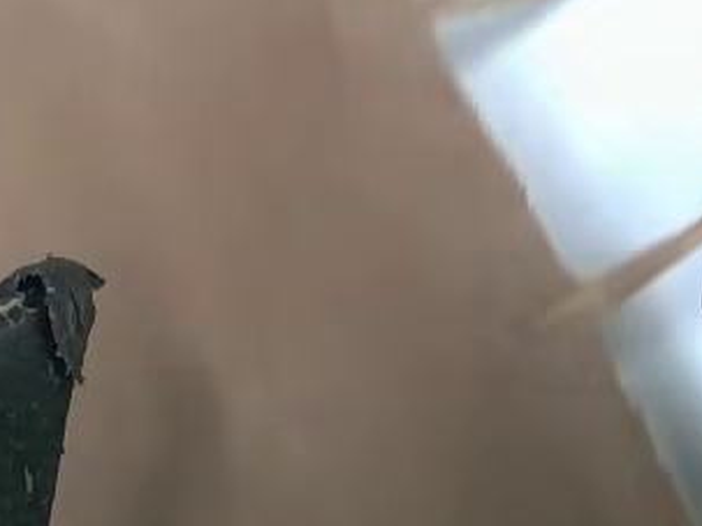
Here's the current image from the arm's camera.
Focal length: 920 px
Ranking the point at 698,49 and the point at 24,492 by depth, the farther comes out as the point at 698,49.
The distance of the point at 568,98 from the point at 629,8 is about 2.5 centimeters.
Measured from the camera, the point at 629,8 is 18.5 centimeters away.
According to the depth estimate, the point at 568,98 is 17.8 centimeters from the camera.
